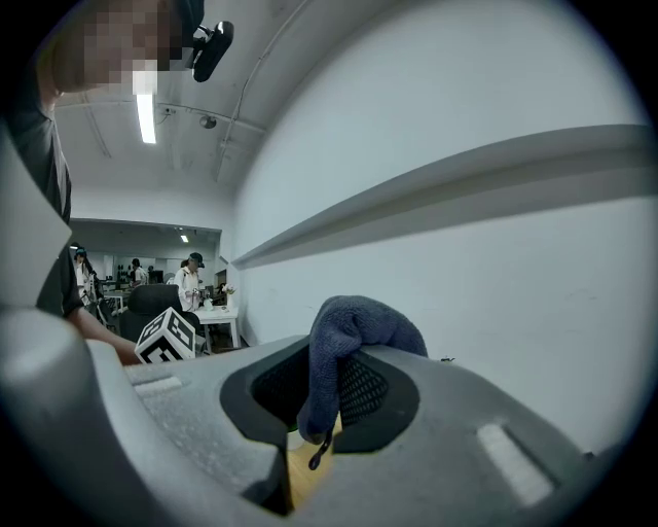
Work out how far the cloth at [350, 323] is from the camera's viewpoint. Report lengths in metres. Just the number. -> 0.080
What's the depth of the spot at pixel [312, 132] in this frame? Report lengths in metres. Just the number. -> 0.784
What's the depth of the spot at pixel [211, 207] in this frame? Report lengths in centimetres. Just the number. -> 238.2
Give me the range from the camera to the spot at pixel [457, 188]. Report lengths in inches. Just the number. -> 15.9
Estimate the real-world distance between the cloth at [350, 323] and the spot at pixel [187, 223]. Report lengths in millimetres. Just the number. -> 3205
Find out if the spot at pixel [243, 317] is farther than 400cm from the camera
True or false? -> false
